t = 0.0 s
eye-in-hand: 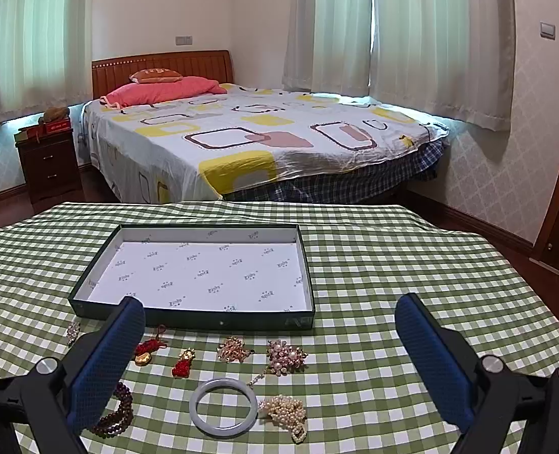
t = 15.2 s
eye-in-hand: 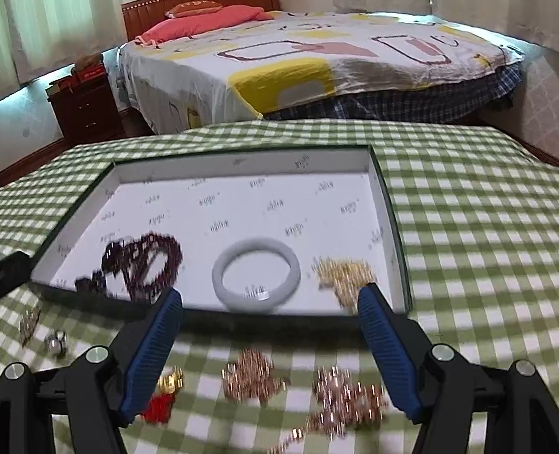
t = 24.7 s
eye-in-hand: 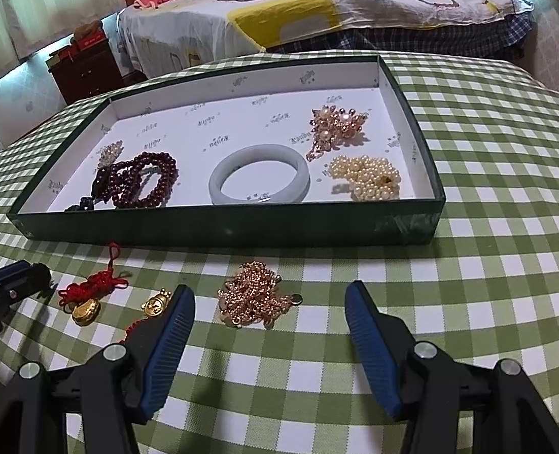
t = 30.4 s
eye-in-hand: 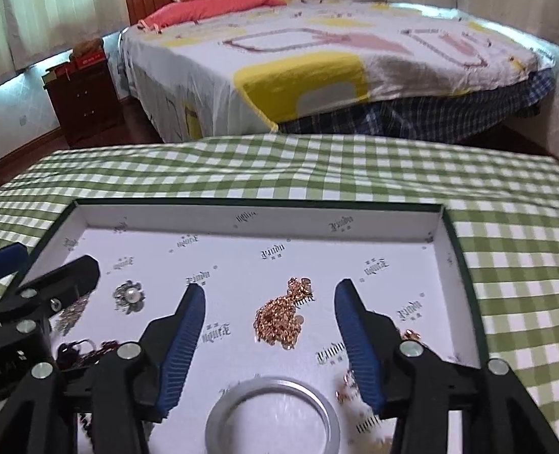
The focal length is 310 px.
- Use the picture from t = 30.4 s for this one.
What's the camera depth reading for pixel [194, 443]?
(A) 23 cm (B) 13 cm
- B
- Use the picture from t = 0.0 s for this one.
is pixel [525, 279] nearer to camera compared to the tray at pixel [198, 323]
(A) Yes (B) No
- B
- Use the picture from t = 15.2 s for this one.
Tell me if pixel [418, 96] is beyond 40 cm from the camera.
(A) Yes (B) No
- A
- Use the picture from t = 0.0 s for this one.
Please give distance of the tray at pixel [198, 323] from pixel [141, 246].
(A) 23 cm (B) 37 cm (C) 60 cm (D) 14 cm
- A
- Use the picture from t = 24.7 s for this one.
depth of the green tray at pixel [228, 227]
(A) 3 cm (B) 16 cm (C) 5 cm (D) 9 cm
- B
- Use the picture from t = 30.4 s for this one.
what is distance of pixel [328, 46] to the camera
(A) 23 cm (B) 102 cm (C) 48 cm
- C
